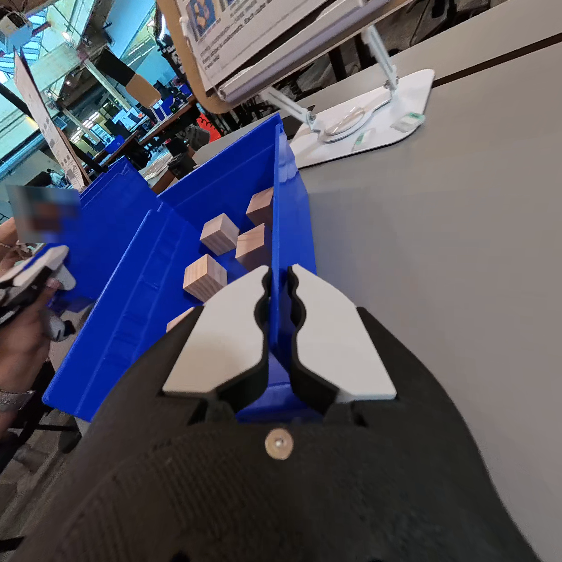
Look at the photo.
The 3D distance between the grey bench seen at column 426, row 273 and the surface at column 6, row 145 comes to 7228 mm.
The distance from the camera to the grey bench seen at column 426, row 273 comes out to 187 mm.
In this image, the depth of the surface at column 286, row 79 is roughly 1858 mm.
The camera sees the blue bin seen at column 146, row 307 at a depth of 266 mm.
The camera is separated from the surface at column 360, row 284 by 213 mm.
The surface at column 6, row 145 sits 4426 mm from the camera.
